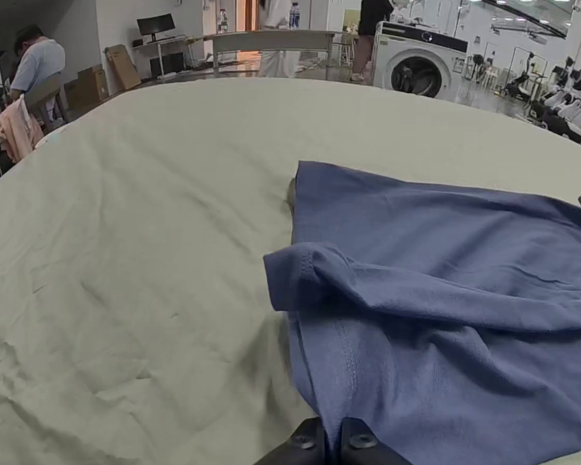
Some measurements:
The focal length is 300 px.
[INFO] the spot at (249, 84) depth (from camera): 0.76 meters.
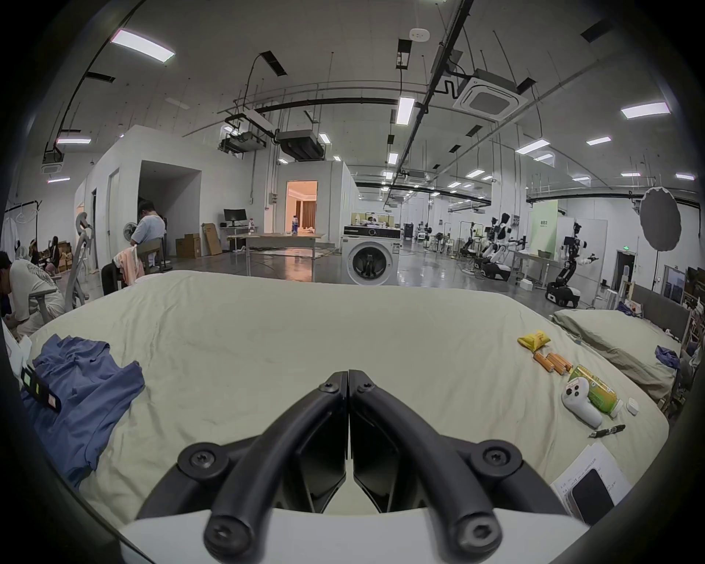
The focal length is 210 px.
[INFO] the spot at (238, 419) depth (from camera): 0.24 meters.
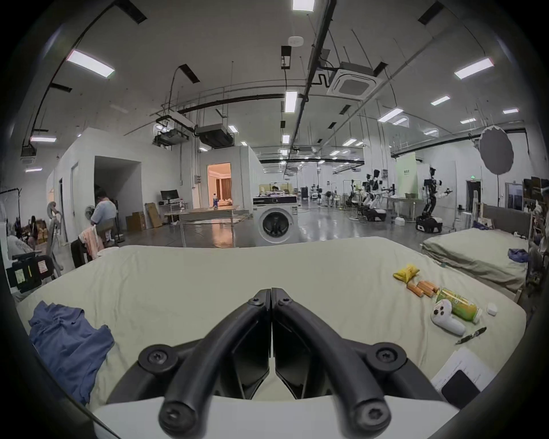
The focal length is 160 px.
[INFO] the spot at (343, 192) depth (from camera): 7.68 meters.
